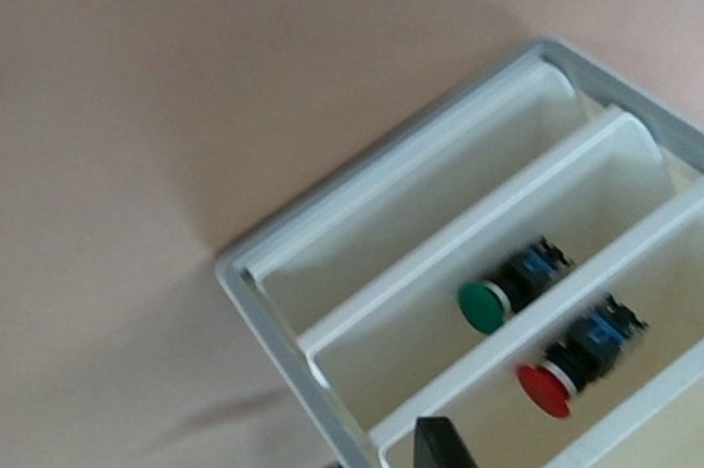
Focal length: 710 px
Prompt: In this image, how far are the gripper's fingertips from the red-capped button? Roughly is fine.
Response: about 33 centimeters

